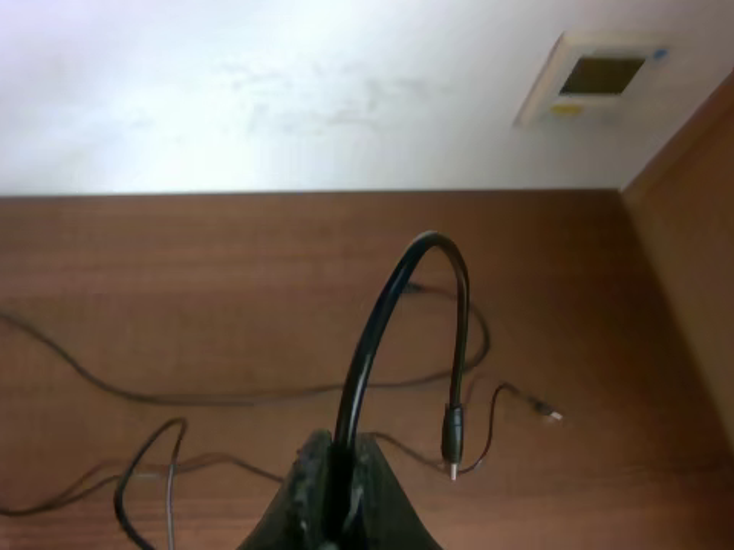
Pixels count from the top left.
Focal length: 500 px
depth reading for the surface at (586, 310) ... 675 mm
range to the surface at (86, 66) ... 483 mm
estimated depth of the surface at (135, 61) ... 487 mm
farther object (the surface at (136, 494) | the surface at (529, 249)) ... The surface at (529, 249)
real distance the surface at (529, 249) to the surface at (86, 66) ... 586 mm
d(the surface at (135, 61), the surface at (390, 190)) ... 370 mm
